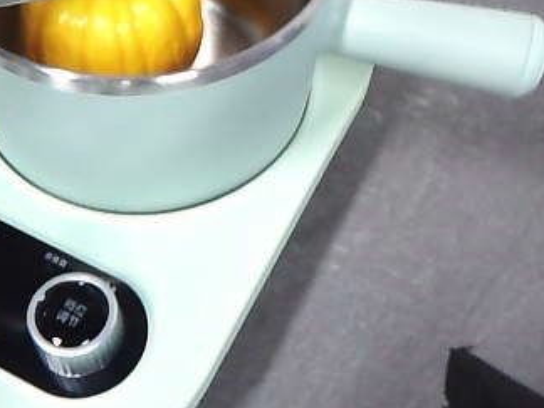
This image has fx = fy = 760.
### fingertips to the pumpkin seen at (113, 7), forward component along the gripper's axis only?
about 21.5 centimeters

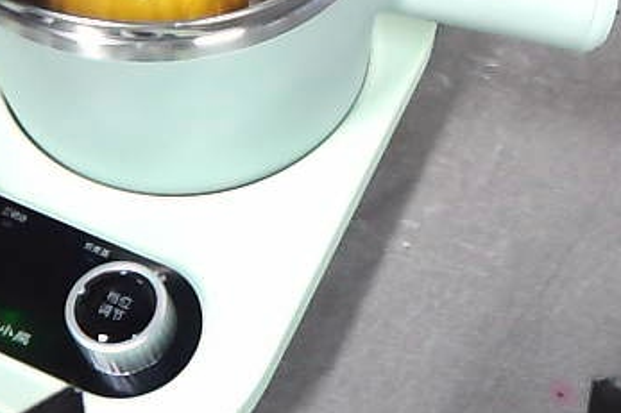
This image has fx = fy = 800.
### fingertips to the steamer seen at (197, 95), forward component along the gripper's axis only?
about 14.9 centimeters

